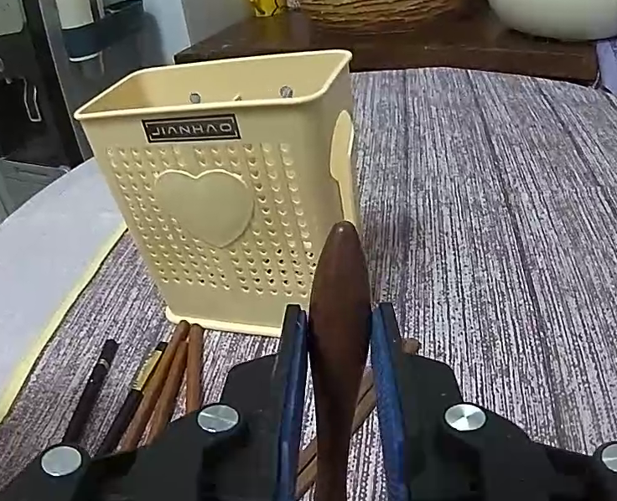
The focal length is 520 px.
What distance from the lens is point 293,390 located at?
9.5 cm

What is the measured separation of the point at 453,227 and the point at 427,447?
0.307 metres

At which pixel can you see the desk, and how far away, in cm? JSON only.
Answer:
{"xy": [588, 249], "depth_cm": 32.1}

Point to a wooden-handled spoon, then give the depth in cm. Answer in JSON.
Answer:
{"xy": [339, 316], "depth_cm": 12.3}

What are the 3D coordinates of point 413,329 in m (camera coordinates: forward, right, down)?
(0.301, 0.062, 0.048)

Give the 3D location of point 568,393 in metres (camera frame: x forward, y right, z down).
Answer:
(0.239, 0.134, 0.078)

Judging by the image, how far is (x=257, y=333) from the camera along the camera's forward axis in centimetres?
31.7

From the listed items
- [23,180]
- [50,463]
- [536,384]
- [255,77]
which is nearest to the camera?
[50,463]

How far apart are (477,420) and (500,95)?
54.3 cm

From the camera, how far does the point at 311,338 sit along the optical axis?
0.125m

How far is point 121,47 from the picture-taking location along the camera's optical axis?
1016 millimetres

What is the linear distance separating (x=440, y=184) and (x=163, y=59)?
0.857 meters

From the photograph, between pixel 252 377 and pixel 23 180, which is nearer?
pixel 252 377

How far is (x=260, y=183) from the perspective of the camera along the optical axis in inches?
9.57

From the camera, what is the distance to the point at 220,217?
264 mm

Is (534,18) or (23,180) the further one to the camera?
(23,180)

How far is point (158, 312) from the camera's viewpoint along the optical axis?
1.146 feet

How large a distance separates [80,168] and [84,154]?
19.50 inches

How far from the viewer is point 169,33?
3.311 feet
